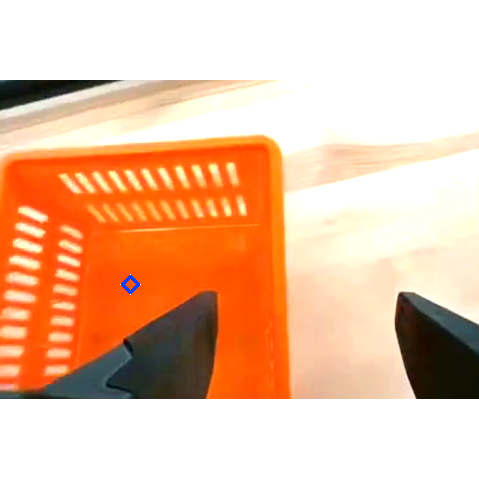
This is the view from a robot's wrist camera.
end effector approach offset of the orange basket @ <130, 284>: 8.3 centimetres
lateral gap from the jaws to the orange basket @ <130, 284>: Left by 8.2 centimetres
